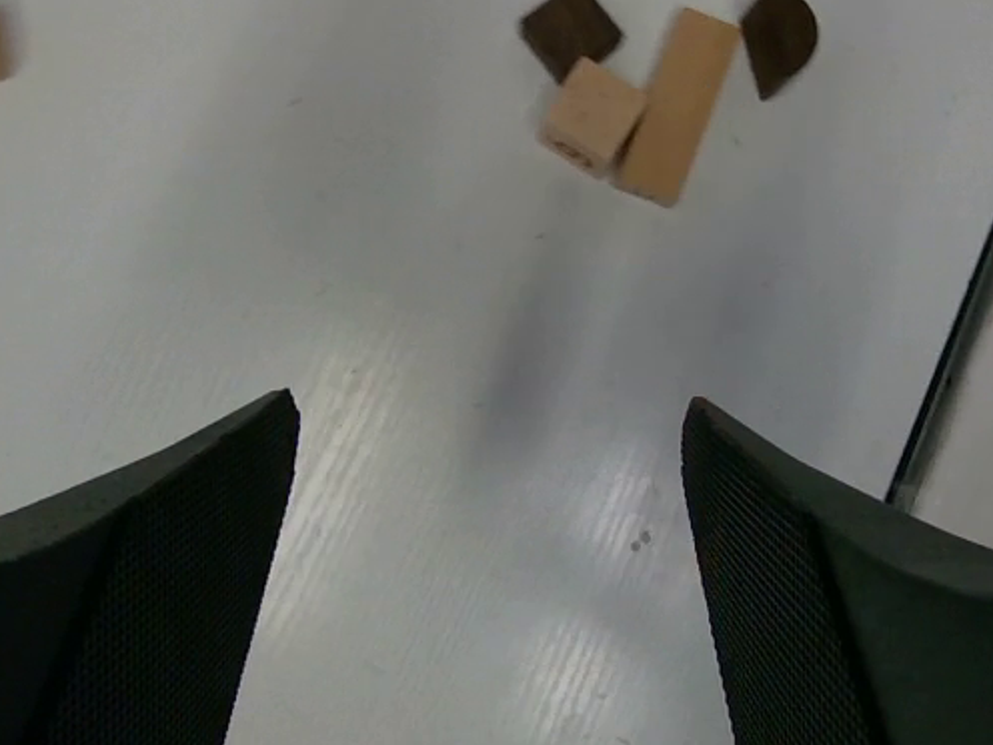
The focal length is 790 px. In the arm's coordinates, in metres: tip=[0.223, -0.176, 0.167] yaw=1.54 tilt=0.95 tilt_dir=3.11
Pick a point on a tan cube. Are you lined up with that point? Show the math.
Tan cube: pixel (595, 111)
Where the gripper would land if lowered straight down: (504, 390)
Gap right in the image ≈ 0.033 m
Gap up in the image ≈ 0.103 m
Image right, in the arm's axes = (cos(yaw), sin(yaw)) = (cos(1.54), sin(1.54)) = (0.031, 1.000)
Image up, in the arm's axes = (-sin(yaw), cos(yaw)) = (-1.000, 0.031)
Move = gap right × image right + gap up × image up = 0.033 × (0.031, 1.000) + 0.103 × (-1.000, 0.031) = (-0.102, 0.036) m
Goal = tip + move = (0.223, -0.176) + (-0.102, 0.036) = (0.121, -0.140) m
Distance to move = √((-0.102)² + 0.036²) = 0.108 m
Lined up (within 0.02 m)? 0.108 ≥ 0.02, so no
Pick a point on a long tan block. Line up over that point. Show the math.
Long tan block: pixel (699, 53)
Where the gripper would land if lowered straight down: (504, 390)
Gap right in the image ≈ 0.074 m
Gap up in the image ≈ 0.132 m
Image right, in the arm's axes = (cos(yaw), sin(yaw)) = (cos(1.54), sin(1.54)) = (0.031, 1.000)
Image up, in the arm's axes = (-sin(yaw), cos(yaw)) = (-1.000, 0.031)
Move = gap right × image right + gap up × image up = 0.074 × (0.031, 1.000) + 0.132 × (-1.000, 0.031) = (-0.130, 0.078) m
Goal = tip + move = (0.223, -0.176) + (-0.130, 0.078) = (0.093, -0.098) m
Distance to move = √((-0.130)² + 0.078²) = 0.152 m
Already lined up (within 0.02 m)? 0.152 ≥ 0.02, so no
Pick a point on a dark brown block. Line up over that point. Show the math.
Dark brown block: pixel (565, 31)
Where the gripper would land if lowered straight down: (504, 390)
Gap right in the image ≈ 0.022 m
Gap up in the image ≈ 0.140 m
Image right, in the arm's axes = (cos(yaw), sin(yaw)) = (cos(1.54), sin(1.54)) = (0.031, 1.000)
Image up, in the arm's axes = (-sin(yaw), cos(yaw)) = (-1.000, 0.031)
Move = gap right × image right + gap up × image up = 0.022 × (0.031, 1.000) + 0.140 × (-1.000, 0.031) = (-0.139, 0.026) m
Goal = tip + move = (0.223, -0.176) + (-0.139, 0.026) = (0.084, -0.150) m
Distance to move = √((-0.139)² + 0.026²) = 0.141 m
Already lined up (within 0.02 m)? 0.141 ≥ 0.02, so no
